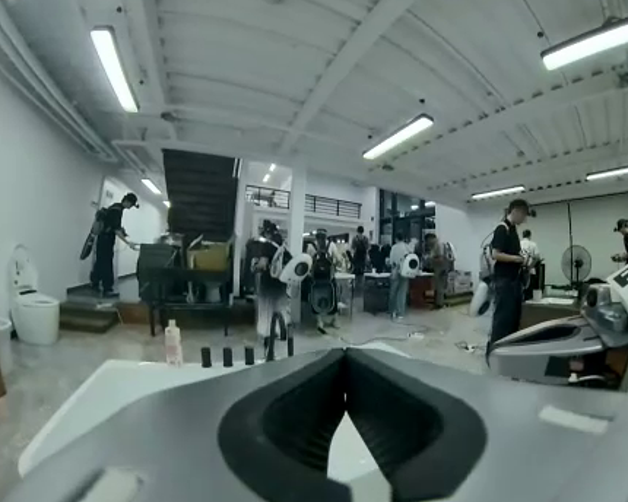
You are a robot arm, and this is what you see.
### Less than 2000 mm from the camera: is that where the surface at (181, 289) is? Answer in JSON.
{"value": false}

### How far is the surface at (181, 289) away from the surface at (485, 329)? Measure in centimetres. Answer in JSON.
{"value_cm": 479.5}

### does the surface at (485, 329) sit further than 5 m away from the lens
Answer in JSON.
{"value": false}

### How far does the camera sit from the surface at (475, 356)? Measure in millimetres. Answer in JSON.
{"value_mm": 2043}

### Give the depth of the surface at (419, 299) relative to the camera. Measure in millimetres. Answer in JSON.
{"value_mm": 4895}

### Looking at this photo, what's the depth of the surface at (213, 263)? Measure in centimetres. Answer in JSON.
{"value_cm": 317.2}

